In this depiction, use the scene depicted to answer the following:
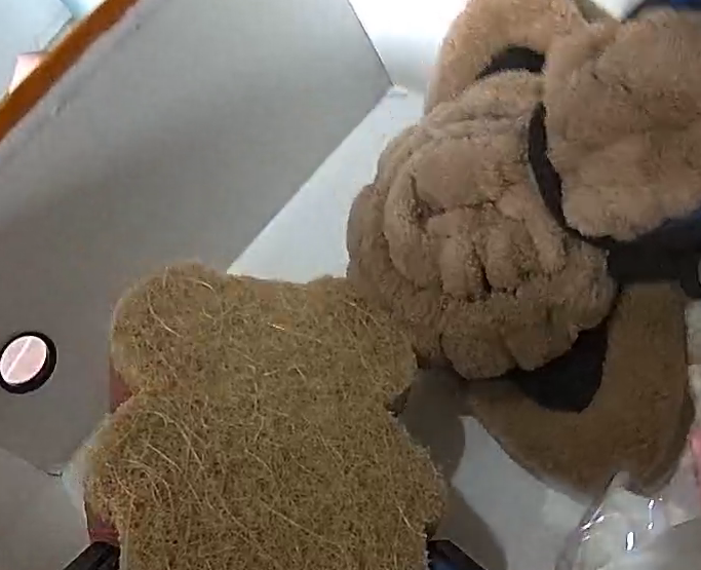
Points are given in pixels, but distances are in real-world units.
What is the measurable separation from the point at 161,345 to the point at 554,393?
0.092 meters

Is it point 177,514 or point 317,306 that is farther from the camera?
point 317,306

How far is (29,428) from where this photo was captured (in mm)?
247

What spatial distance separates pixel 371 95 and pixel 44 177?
128mm

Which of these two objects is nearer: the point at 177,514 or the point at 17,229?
the point at 177,514

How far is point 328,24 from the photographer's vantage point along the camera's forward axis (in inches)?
10.43

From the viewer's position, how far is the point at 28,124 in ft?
0.691

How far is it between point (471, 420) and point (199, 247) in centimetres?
11.9

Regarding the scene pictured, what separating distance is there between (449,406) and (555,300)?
5.3cm

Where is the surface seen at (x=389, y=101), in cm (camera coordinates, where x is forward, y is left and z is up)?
(28.9, -1.6, 7.1)

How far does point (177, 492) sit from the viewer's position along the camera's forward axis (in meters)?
0.123

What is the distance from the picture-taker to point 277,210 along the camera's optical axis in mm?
279

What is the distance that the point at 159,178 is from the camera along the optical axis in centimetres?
24.6

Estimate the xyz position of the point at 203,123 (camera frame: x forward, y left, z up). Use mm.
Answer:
(249, 48, 54)

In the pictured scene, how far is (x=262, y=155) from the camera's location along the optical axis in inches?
10.56

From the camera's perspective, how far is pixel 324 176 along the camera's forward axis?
281 millimetres

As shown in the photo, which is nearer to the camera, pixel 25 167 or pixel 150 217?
pixel 25 167
